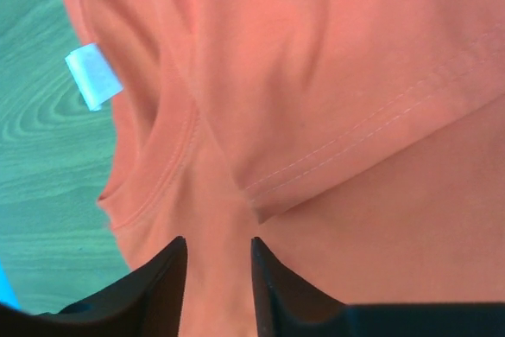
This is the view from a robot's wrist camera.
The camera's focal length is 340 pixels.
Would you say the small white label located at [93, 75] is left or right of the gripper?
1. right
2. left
2
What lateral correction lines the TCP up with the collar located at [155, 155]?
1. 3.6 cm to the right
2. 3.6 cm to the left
2
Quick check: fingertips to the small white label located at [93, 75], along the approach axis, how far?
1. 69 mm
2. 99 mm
1
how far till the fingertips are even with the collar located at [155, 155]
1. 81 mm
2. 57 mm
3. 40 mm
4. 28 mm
2
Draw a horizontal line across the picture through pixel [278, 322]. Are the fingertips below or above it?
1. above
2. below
1
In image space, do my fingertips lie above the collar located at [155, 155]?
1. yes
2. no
2
